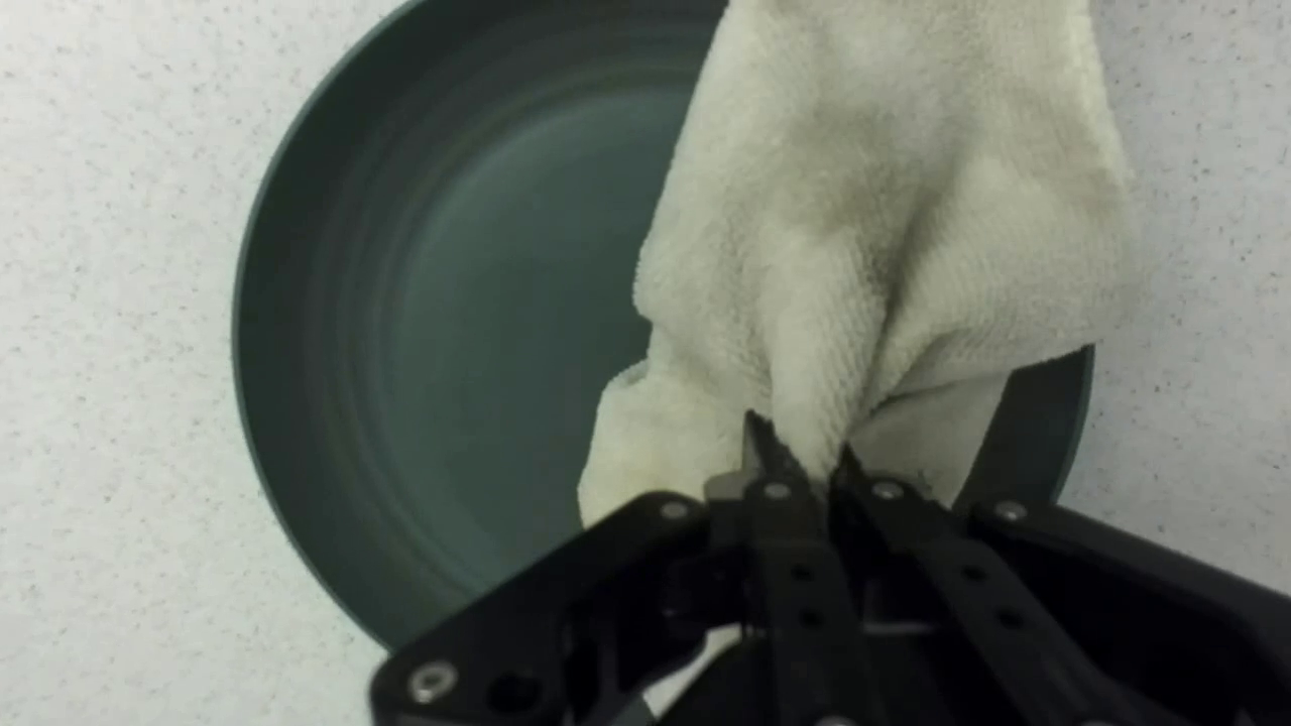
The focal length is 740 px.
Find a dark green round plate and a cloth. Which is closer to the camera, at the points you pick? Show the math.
Dark green round plate: at (437, 324), depth ≈ 24.7 cm
Cloth: at (890, 248), depth ≈ 15.3 cm
Depths: 15.3 < 24.7
Closer: cloth
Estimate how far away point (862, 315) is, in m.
0.14
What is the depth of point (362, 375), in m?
0.25
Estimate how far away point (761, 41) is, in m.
0.15
